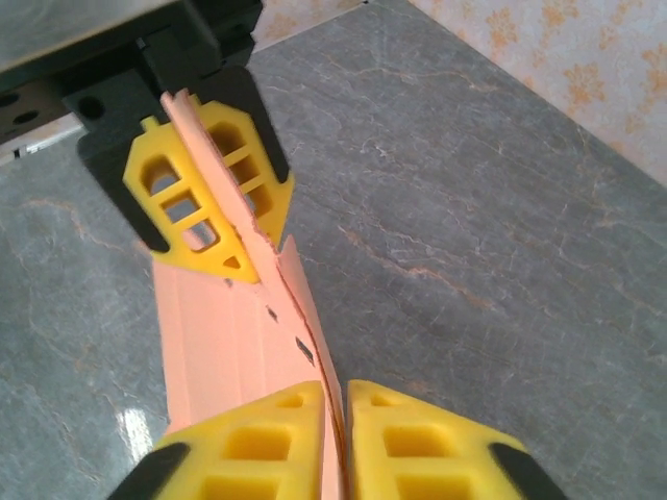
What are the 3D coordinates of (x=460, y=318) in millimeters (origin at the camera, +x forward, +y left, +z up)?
(382, -115, -67)

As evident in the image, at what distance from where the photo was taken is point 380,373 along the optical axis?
14.34 inches

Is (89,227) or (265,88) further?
(265,88)

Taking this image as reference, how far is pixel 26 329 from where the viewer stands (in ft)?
1.401

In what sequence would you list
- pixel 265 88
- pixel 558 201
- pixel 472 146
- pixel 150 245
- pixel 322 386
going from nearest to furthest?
pixel 322 386 → pixel 150 245 → pixel 558 201 → pixel 472 146 → pixel 265 88

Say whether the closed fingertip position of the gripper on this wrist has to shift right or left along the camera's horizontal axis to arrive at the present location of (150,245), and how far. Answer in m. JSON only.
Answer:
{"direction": "left", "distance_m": 0.057}

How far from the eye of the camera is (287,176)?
0.465 ft

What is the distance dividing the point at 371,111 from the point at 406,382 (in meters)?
0.348

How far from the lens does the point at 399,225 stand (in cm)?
44.2

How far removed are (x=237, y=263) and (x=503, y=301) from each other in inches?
12.34

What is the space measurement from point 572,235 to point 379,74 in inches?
13.26

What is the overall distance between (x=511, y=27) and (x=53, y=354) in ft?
2.148

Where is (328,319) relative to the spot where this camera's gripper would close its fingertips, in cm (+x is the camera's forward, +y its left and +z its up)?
(30.3, 0.9, -3.5)

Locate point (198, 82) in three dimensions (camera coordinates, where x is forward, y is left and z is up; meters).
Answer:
(0.118, 0.040, 0.048)

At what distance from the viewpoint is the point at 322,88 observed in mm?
573

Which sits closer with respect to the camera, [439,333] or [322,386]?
[322,386]

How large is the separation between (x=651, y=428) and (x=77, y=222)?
620 millimetres

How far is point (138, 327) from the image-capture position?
413 mm

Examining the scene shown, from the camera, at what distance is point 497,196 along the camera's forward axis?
1.467 ft

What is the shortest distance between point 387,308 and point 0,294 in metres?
0.432

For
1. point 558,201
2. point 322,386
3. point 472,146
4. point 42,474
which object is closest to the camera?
point 322,386

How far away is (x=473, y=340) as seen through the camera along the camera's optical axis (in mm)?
370

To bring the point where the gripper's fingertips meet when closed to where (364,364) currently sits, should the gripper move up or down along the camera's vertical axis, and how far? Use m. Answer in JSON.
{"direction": "down", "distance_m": 0.072}

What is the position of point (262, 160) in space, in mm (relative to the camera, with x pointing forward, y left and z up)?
(136, 25, 29)

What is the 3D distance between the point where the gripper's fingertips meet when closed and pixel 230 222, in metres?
0.067

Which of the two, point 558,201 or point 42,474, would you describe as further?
point 558,201

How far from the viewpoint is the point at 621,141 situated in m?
0.458
